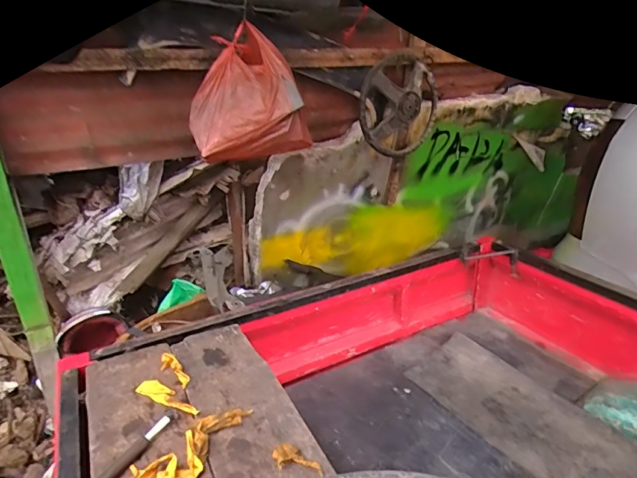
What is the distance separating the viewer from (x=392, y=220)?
2.071 meters

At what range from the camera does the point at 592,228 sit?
1554 mm

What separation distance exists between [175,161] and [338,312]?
868mm

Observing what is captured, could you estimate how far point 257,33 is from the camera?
1308mm

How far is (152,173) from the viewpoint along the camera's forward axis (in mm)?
1624

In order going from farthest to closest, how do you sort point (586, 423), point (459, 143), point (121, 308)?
point (459, 143) > point (121, 308) > point (586, 423)

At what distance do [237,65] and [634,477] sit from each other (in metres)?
1.436

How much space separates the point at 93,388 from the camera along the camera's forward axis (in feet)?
2.823

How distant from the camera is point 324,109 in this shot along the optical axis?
1733mm

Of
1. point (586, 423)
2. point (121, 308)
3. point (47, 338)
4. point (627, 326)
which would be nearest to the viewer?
point (586, 423)

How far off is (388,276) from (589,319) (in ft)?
2.108

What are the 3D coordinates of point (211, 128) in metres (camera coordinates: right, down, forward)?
(-0.321, -0.330, 1.292)

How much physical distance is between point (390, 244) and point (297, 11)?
117.3 cm

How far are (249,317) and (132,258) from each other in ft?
2.512

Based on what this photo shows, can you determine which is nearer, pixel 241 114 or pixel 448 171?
pixel 241 114

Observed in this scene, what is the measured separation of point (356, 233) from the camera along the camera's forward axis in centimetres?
201.9

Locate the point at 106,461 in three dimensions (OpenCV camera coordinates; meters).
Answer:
(-0.340, 0.357, 0.694)

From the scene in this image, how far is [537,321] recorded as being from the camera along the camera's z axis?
1.533 meters

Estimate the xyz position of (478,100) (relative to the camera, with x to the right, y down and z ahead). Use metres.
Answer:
(0.713, -0.614, 1.926)

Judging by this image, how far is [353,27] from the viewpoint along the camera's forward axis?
1.446m

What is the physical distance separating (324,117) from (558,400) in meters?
1.267

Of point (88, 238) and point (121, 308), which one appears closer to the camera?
point (88, 238)

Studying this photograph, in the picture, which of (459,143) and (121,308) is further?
(459,143)
